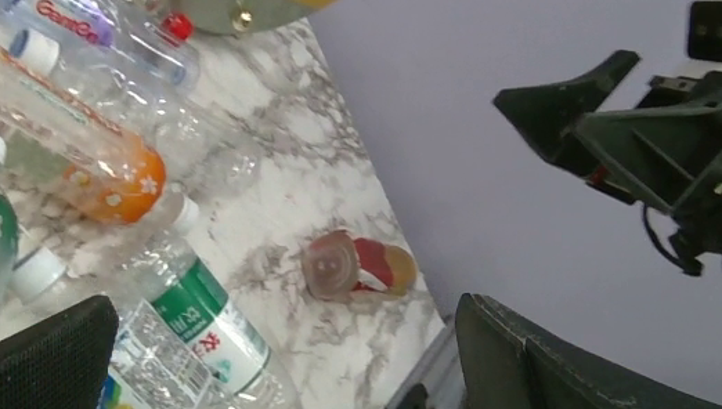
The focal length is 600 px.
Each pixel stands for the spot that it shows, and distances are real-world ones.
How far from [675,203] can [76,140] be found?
36.6cm

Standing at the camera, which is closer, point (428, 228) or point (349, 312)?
point (349, 312)

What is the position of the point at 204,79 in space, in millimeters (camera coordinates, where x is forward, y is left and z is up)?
(602, 160, 126)

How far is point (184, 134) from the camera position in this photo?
20.76 inches

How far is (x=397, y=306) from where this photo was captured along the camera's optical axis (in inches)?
30.76

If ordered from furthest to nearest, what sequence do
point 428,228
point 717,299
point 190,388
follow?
1. point 428,228
2. point 717,299
3. point 190,388

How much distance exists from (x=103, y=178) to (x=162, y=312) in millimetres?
94

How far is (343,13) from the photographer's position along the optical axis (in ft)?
2.959

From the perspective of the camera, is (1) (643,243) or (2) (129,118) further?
(1) (643,243)

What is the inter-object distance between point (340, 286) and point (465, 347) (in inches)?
18.20

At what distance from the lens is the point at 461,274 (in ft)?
2.973

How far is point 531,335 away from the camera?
4.42 inches

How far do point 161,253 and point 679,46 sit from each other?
0.667m

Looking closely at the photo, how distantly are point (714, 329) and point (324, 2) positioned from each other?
634 millimetres

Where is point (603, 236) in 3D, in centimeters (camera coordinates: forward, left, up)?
(82.4, -32.1, -4.4)

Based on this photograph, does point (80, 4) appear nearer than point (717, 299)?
Yes

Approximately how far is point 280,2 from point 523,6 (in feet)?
1.175

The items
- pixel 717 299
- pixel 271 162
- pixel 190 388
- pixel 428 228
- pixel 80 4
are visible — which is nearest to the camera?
pixel 190 388

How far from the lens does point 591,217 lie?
82.5cm

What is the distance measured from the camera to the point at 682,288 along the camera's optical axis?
79.8 centimetres

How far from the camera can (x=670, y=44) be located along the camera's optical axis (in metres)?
0.757

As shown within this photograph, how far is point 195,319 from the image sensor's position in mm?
389

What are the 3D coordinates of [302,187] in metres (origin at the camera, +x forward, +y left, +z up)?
(0.688, 0.069, 0.019)
